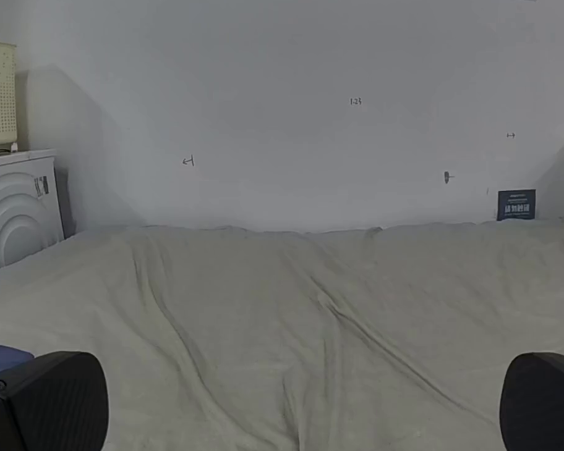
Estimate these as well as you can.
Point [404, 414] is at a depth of 40.9 centimetres.
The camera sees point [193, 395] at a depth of 46.3 centimetres.
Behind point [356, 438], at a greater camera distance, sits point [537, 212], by 79.9 centimetres.
